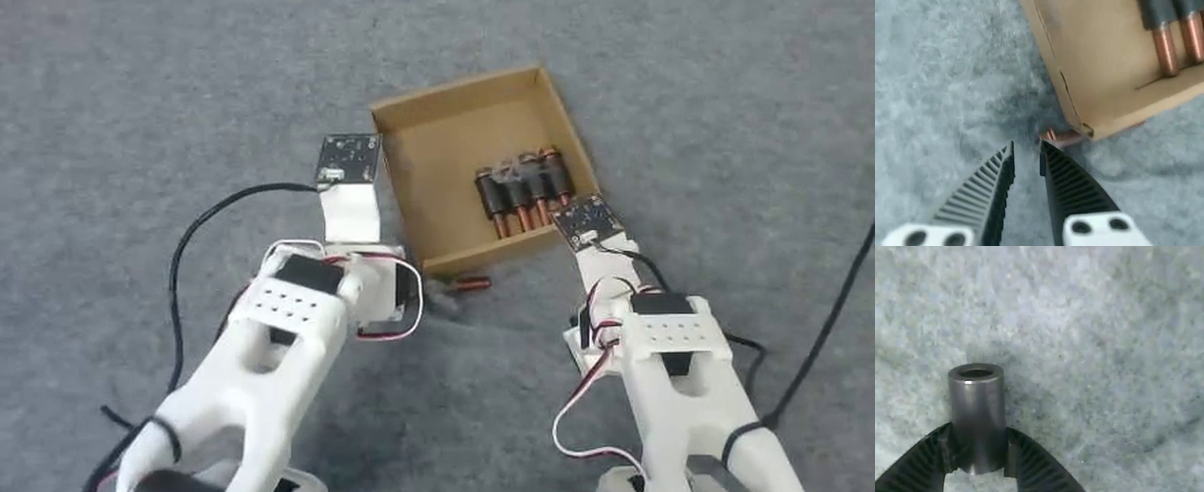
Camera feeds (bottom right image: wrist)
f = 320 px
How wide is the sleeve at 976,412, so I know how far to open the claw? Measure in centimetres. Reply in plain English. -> Best guess: 1.8 centimeters.
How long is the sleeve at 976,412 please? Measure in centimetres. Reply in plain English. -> It measures roughly 3.8 centimeters.
